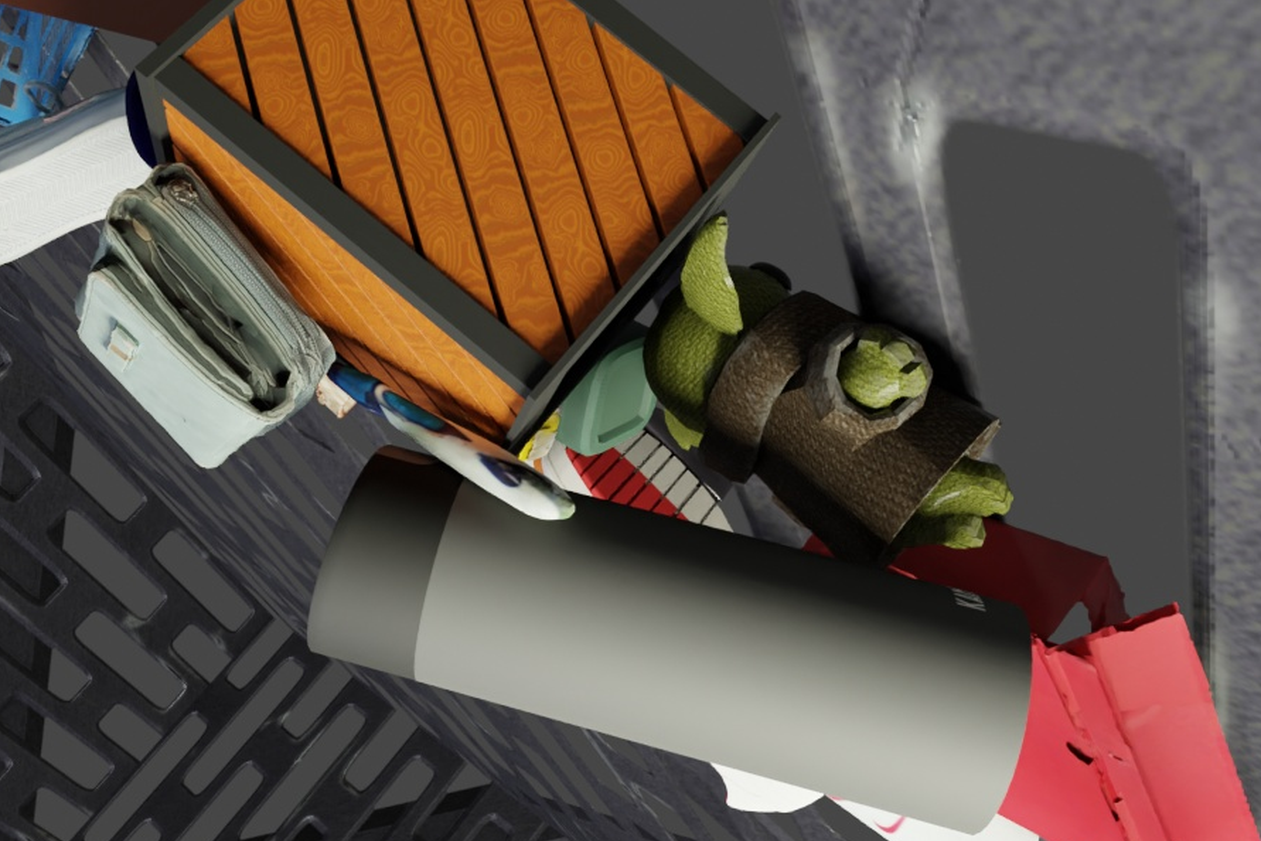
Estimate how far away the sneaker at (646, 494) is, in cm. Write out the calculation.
Opposite edges: (609, 452), (809, 805)
Physical span across the view ≈ 21.6 cm
Span in pixels = √((809 - 609)² + (805 - 452)²) = 406 px
Focal length ≈ 1300 px
Depth = focal length × physical span / span in pixels = 1300 × 21.6 / 406 = 69.2 cm
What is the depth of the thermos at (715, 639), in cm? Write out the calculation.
Opposite edges: (327, 543), (1026, 726)
Physical span across the view ≈ 26.3 cm
Span in pixels = √((1026 - 327)² + (726 - 543)²) = 723 px
Depth = focal length × physical span / span in pixels = 1300 × 26.3 / 723 = 47.3 cm
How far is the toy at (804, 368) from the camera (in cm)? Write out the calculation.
Opposite edges: (670, 293), (999, 517)
Physical span across the view ≈ 15.8 cm
Span in pixels = √((999 - 670)² + (517 - 293)²) = 398 px
Depth = focal length × physical span / span in pixels = 1300 × 15.8 / 398 = 51.6 cm
